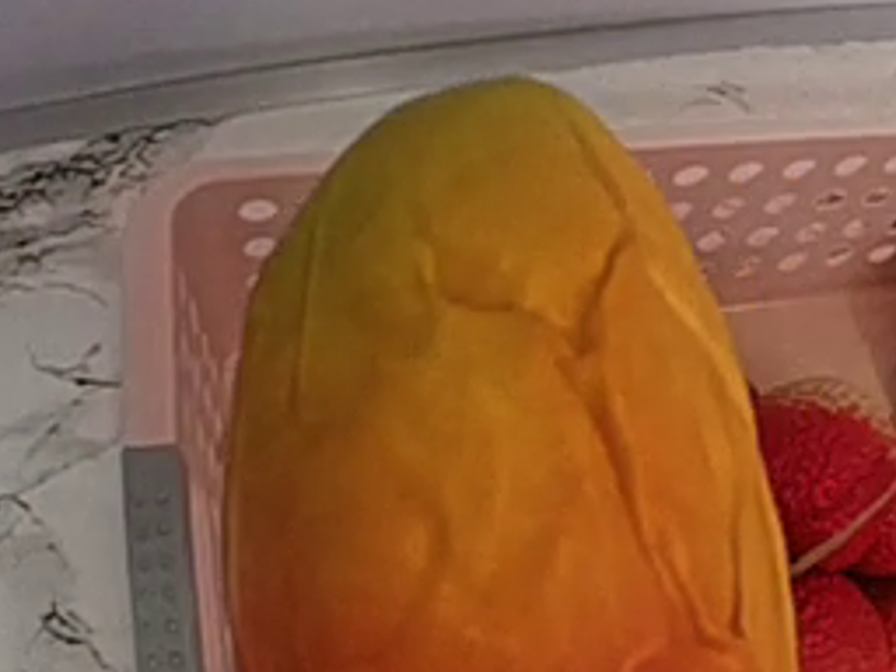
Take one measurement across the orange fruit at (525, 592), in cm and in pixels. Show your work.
Actual size ≈ 4.2 cm
Endpoints: (229, 611), (788, 576)
Size in pixels = √((788 - 229)² + (611 - 576)²) = 560 px
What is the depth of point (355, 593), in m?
0.077
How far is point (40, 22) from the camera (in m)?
0.333
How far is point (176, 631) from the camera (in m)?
0.205
